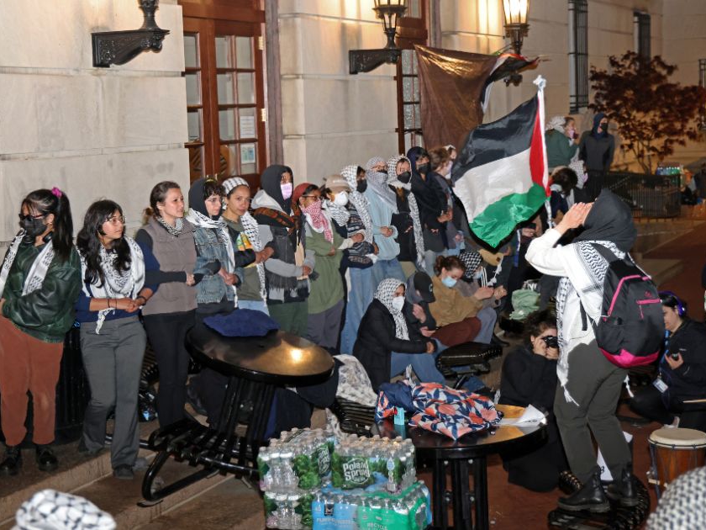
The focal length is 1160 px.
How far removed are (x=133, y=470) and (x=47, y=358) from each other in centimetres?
97

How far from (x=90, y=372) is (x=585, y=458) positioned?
3347 mm

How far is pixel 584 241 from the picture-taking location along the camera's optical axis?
7.31m

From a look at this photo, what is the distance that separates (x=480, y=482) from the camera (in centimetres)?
733

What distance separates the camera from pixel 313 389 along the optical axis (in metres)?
8.59

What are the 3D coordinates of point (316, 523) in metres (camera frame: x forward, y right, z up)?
(6.80, -0.21, -1.52)

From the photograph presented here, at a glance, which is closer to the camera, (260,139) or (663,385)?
(663,385)

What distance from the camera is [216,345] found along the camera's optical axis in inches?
298

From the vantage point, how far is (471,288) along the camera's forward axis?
11.3 meters

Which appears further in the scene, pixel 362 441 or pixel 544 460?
pixel 544 460

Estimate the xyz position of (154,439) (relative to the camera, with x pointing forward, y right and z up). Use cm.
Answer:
(765, -130, -114)

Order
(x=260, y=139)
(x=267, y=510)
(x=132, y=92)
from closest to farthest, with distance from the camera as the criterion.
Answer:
(x=267, y=510) < (x=132, y=92) < (x=260, y=139)

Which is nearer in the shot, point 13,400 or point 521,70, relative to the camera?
point 13,400

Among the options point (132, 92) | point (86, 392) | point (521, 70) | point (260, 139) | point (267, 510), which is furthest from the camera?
point (521, 70)

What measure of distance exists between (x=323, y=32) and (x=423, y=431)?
7.27 metres

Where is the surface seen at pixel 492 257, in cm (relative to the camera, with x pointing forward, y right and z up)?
(1312, 158, 8)

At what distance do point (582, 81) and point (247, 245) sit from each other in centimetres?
1624

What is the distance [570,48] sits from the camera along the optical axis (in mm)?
22951

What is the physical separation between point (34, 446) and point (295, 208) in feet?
11.6

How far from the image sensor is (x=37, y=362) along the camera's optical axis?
7.76 m

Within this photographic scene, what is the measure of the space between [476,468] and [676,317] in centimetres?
246

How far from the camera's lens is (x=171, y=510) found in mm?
7819
